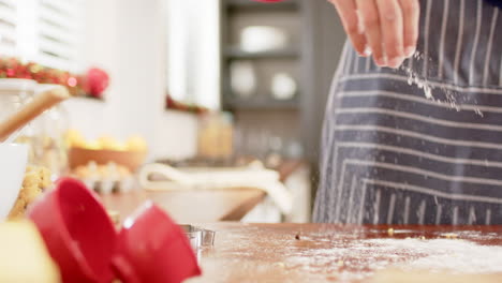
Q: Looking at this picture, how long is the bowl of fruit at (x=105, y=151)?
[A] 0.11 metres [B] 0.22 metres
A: [B] 0.22 metres
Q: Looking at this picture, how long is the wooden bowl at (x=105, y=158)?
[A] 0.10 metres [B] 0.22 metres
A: [B] 0.22 metres
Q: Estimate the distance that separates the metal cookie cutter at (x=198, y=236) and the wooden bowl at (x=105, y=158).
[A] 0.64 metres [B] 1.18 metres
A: [B] 1.18 metres
